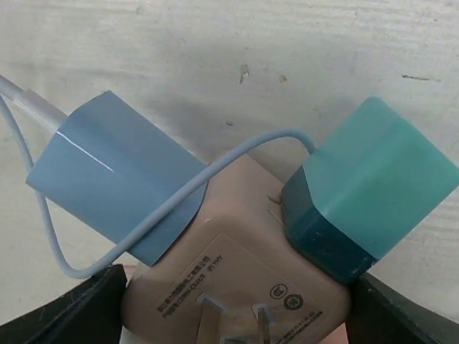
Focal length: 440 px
<question>What gripper opening do I need for the teal plug (centimeters)?</question>
<answer>4.4</answer>
<question>What's the range from the camera to the teal plug (centimeters)?</question>
<answer>11.5</answer>
